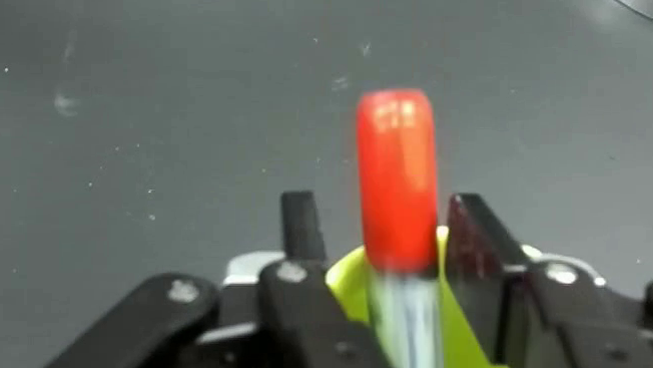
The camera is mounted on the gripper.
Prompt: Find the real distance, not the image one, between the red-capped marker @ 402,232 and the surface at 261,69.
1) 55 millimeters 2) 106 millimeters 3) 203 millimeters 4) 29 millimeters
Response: 3)

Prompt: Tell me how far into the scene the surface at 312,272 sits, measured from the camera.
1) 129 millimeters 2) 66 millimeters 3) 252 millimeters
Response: 1)

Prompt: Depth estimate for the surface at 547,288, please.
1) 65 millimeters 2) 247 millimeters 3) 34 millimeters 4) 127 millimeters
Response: 4)

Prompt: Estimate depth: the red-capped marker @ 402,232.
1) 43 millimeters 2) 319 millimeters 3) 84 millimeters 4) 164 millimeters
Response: 4)

